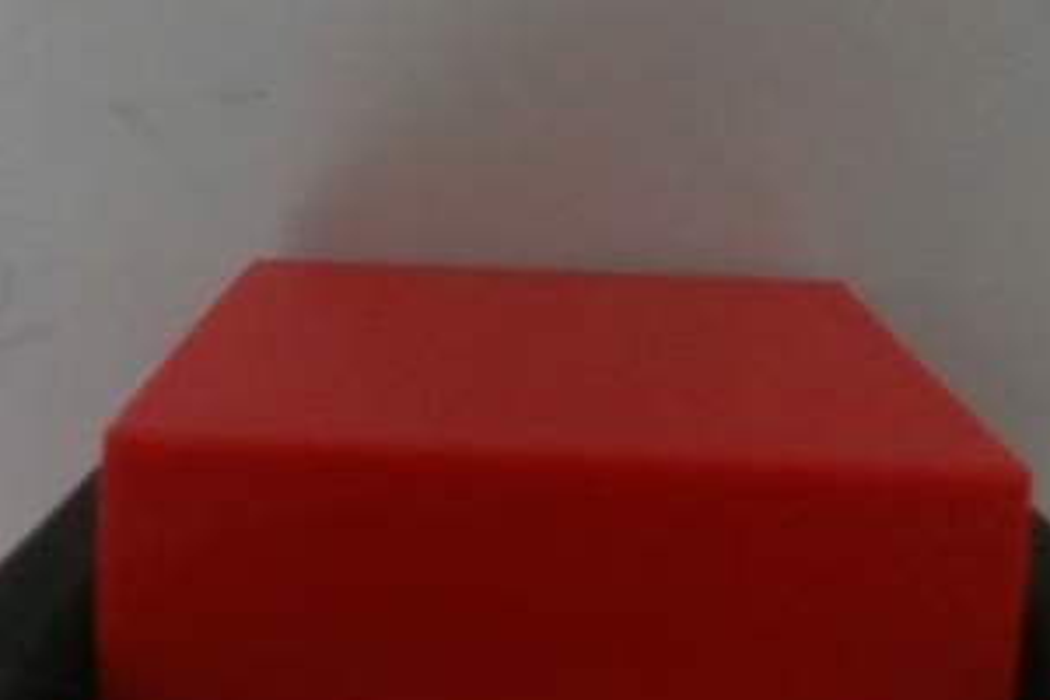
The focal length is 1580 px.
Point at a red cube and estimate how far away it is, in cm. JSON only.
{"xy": [558, 537], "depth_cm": 9.2}
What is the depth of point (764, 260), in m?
0.150
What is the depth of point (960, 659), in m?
0.091
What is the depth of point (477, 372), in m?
0.110
